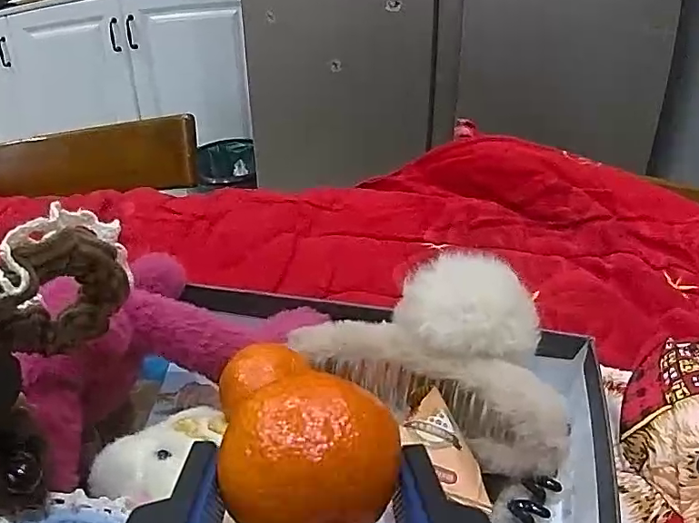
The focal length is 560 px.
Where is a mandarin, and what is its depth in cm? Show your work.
Pixel: (309, 449)
Edge pixels: (223, 439), (396, 484)
Size in the image = sqrt((396 - 223)^2 + (484 - 439)^2) = 179 px
Actual size: about 3.5 cm
Depth = focal length * actual size / size in the image = 560 * 3.5 / 179 = 10.9 cm
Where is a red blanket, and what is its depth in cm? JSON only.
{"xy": [613, 252], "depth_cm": 32.7}
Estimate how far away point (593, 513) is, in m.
0.185
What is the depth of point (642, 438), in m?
0.225
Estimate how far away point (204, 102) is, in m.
1.573
